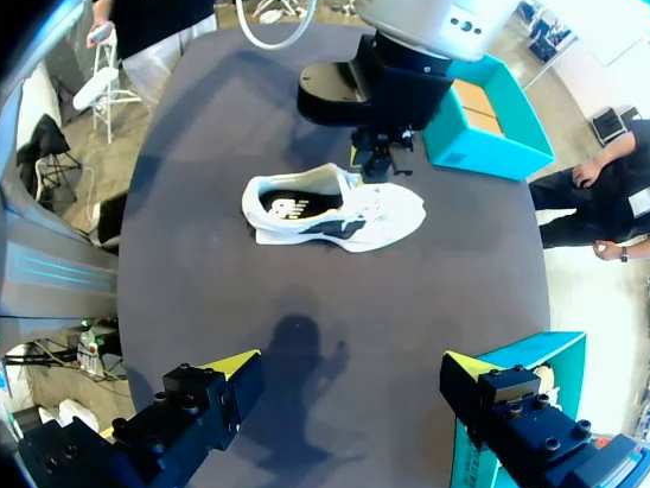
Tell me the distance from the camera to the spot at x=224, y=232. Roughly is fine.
40 cm

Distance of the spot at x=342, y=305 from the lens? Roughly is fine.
39 cm

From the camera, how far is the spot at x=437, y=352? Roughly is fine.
39 cm

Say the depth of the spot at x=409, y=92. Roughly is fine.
15 cm

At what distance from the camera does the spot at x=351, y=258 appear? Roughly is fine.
41 cm

